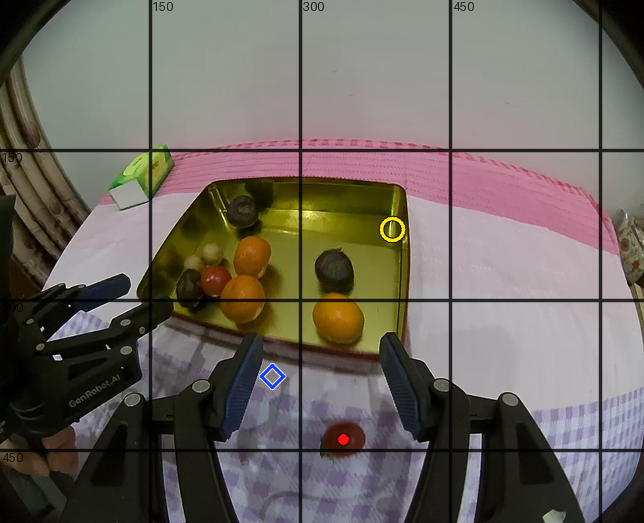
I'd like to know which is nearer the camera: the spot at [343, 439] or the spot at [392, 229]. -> the spot at [343, 439]
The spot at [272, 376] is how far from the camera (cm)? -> The spot at [272, 376] sits about 18.6 cm away.
